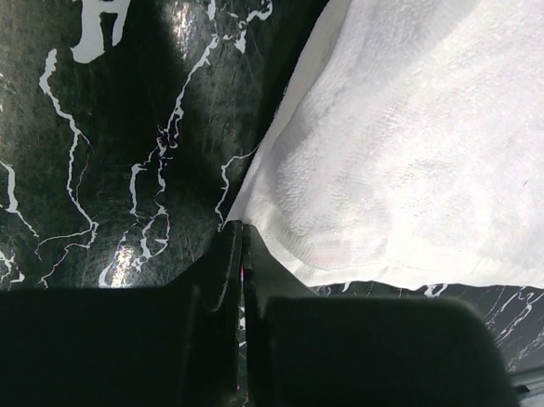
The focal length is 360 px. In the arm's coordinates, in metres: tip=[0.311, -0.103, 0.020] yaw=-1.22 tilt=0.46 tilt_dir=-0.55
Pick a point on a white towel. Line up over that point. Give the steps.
White towel: pixel (396, 174)
Spot straight below the gripper: (235, 220)
Gap right in the image ≈ 0.080 m
Gap up in the image ≈ 0.010 m
Image right, in the arm's axes = (cos(yaw), sin(yaw)) = (cos(-1.22), sin(-1.22)) = (0.344, -0.939)
Image up, in the arm's axes = (-sin(yaw), cos(yaw)) = (0.939, 0.344)
Move = gap right · image right + gap up · image up = 0.080 · (0.344, -0.939) + 0.010 · (0.939, 0.344) = (0.037, -0.072) m
New position = tip + move = (0.311, -0.103) + (0.037, -0.072) = (0.348, -0.175) m
Distance to move = √(0.037² + (-0.072)²) = 0.081 m
Lined up already (within 0.02 m)? 0.081 ≥ 0.02, so no
